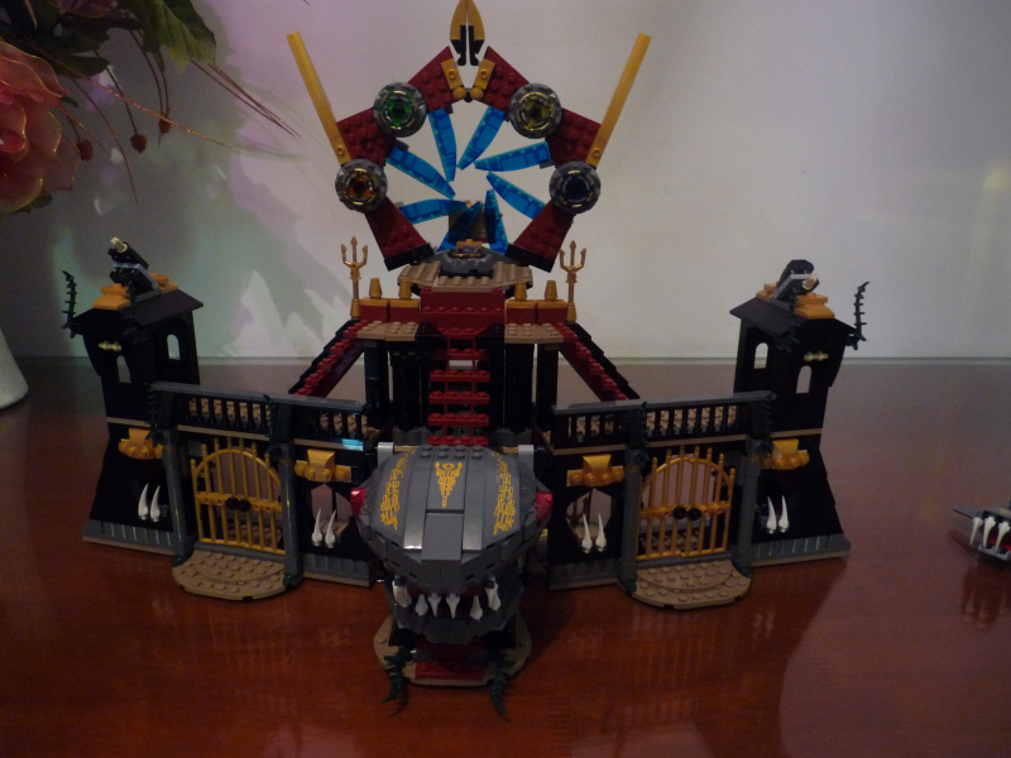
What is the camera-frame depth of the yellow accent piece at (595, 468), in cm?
41.8
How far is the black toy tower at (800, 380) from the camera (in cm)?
45.9
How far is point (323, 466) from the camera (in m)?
0.424
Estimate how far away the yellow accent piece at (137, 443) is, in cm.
45.4
